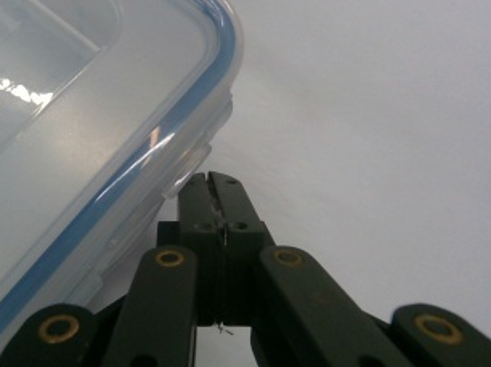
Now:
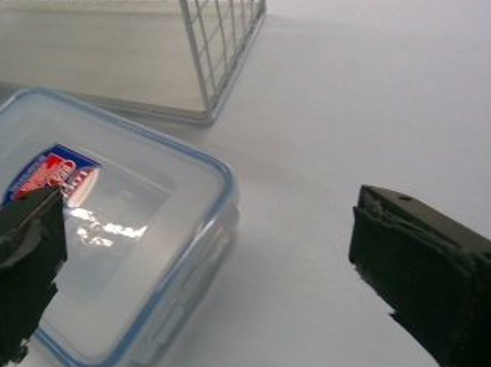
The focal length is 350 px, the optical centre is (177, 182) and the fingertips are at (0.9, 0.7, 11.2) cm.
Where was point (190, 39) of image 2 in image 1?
out of view
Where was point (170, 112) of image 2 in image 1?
out of view
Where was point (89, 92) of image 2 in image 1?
out of view
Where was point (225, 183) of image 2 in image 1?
[219, 47]
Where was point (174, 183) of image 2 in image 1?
[111, 27]
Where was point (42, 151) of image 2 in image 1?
out of view
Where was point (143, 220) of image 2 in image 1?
[45, 82]
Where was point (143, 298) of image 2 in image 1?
[31, 248]
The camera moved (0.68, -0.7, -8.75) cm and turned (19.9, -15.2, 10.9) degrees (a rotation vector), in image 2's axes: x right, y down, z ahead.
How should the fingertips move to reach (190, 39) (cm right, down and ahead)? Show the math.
Match in image 1: out of view, so can't triangulate
Estimated depth ≈ 22.5 cm
Right of the camera = (x - centre x) * depth / focal length = (190 - 177) * 22.5 / 350 = 0.8 cm
Down from the camera = (y - centre y) * depth / focal length = (39 - 182) * 22.5 / 350 = -9.2 cm
Offset = (right, down, depth) - fingertips = (0.8, -9.2, 22.5) - (0.9, 0.7, 11.2) = (-0.1, -9.9, 11.3) cm
Would closing now pinch that exact spot? no
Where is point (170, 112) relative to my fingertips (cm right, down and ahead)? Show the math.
Match in image 1: out of view, so can't triangulate
Estimated depth ≈ 30.1 cm
Right of the camera = (x - centre x) * depth / focal length = (170 - 177) * 30.1 / 350 = -0.6 cm
Down from the camera = (y - centre y) * depth / focal length = (112 - 182) * 30.1 / 350 = -6.0 cm
Offset = (right, down, depth) - fingertips = (-0.6, -6.0, 30.1) - (0.9, 0.7, 11.2) = (-1.5, -6.7, 18.9) cm
Would closing now pinch that exact spot? no
